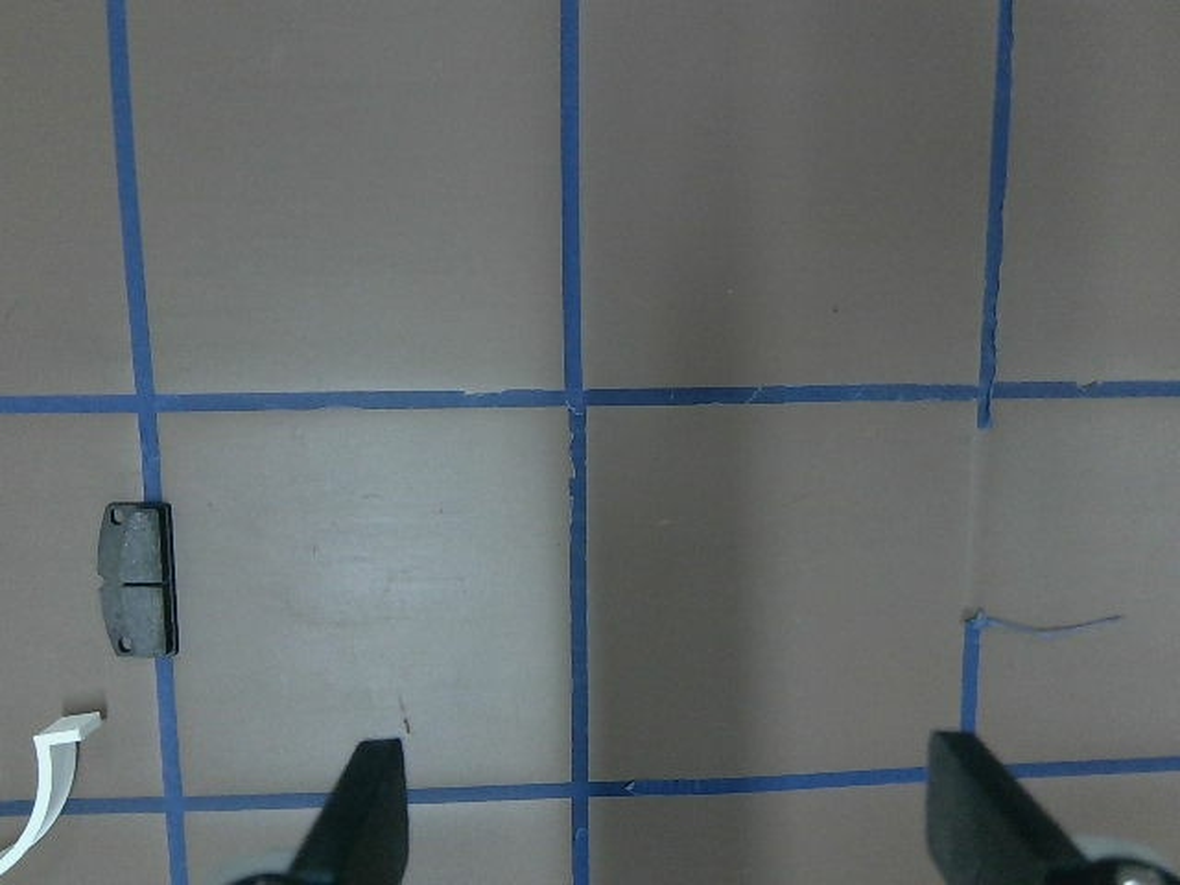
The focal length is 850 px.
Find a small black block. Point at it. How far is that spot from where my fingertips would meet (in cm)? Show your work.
Where the fingertips would meet: at (661, 752), depth: about 16.0 cm
Small black block: at (139, 578), depth: about 48.1 cm
Forward = object depth - fingertip depth = 48.1 - 16.0 = 32.1 cm
Right of the fingertips: about -26.9 cm
Down from the fingertips: about 1.7 cm
Total distance = sqrt(forward^2 + right^2 + down^2) = sqrt(32.1^2 + (-26.9)^2 + 1.7^2) = 41.9 cm
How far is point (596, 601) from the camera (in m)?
0.506
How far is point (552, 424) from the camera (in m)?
0.491
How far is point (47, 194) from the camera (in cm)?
45.9
